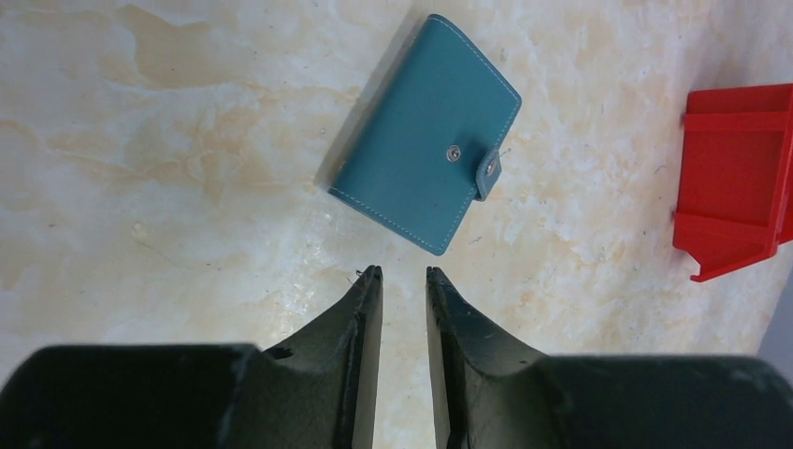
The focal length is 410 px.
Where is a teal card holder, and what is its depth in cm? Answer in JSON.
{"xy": [422, 164], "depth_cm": 20.8}
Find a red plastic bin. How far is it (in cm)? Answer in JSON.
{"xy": [733, 215], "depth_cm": 33.8}
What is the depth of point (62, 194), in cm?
15.2
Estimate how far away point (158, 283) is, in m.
0.17
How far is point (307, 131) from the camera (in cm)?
19.4
